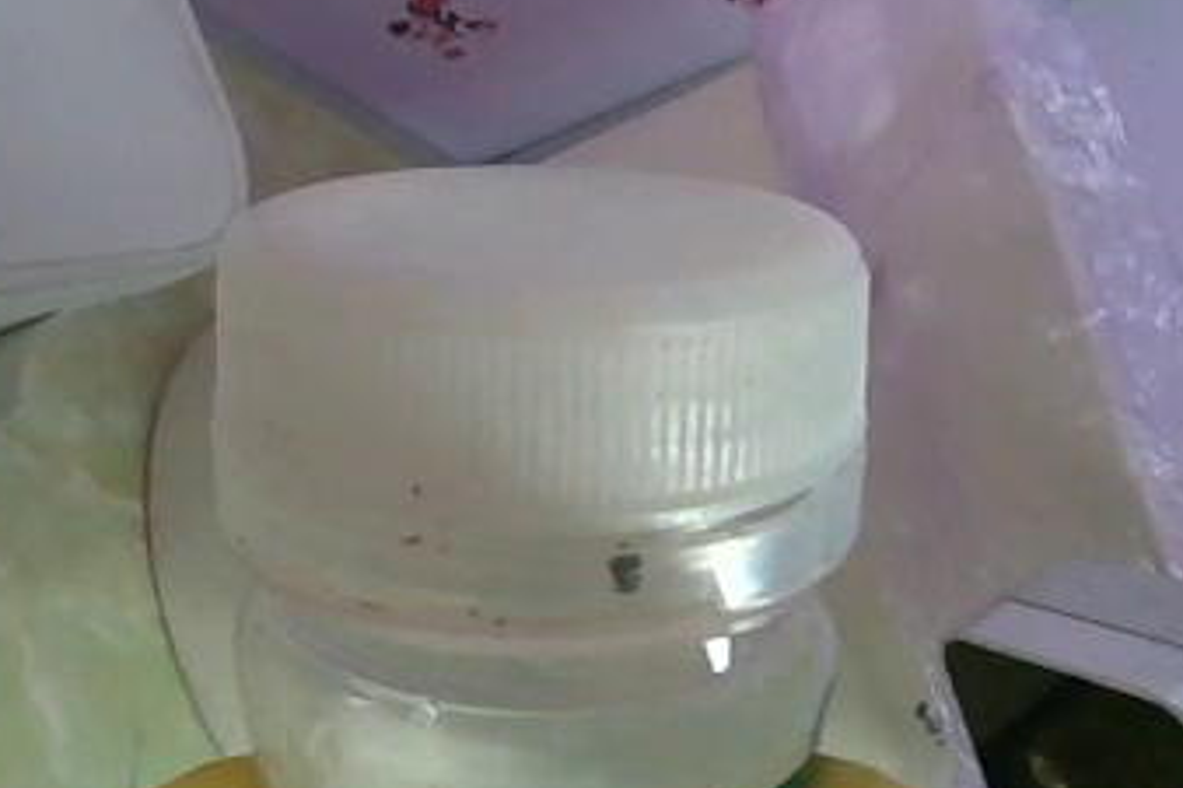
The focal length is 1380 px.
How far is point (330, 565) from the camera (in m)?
0.07
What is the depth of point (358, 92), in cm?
75.1
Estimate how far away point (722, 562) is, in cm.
7.1
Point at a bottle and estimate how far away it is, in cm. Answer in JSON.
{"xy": [547, 422], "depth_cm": 6.7}
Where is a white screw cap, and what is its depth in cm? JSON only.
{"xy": [505, 355], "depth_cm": 6.7}
